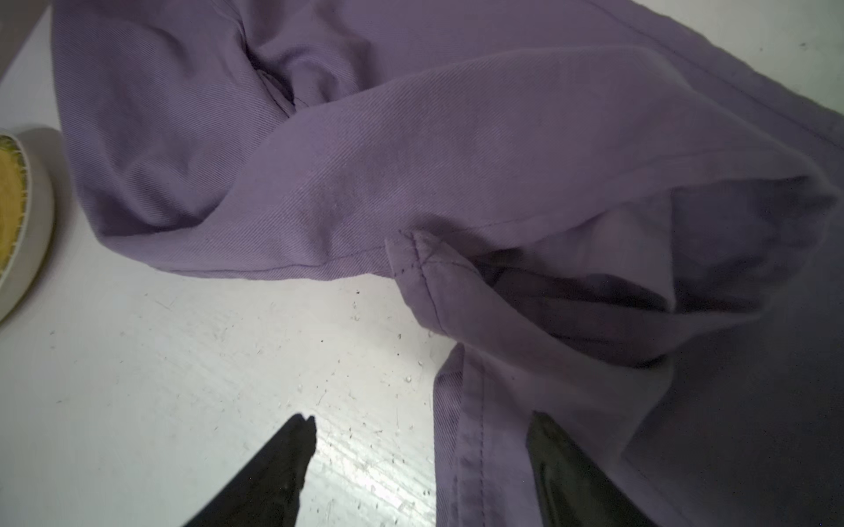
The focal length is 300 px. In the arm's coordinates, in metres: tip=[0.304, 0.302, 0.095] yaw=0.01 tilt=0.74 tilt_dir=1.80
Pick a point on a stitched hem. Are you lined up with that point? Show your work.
Stitched hem: pixel (461, 410)
Going straight down, the gripper lands at: (447, 393)
Offset right in the picture ≈ 0.008 m
Offset up in the picture ≈ -0.007 m
Picture right, in the arm's axes = (cos(yaw), sin(yaw)) = (cos(0.01), sin(0.01)) = (1.000, 0.010)
Picture up, in the arm's axes = (-sin(yaw), cos(yaw)) = (-0.010, 1.000)
Move = offset right × picture right + offset up × picture up = 0.008 × (1.000, 0.010) + (-0.007) × (-0.010, 1.000) = (0.008, -0.007) m
Goal = tip + move = (0.304, 0.302) + (0.008, -0.007) = (0.312, 0.295) m
Distance to move = √(0.008² + (-0.007)²) = 0.011 m
Lined up (within 0.02 m)? 0.011 < 0.02, so yes
